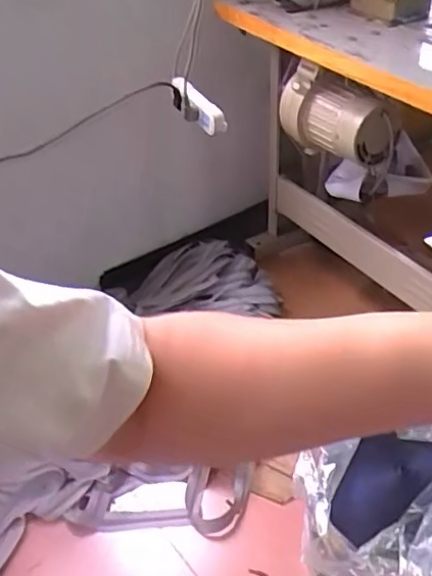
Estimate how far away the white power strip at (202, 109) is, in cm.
118.6
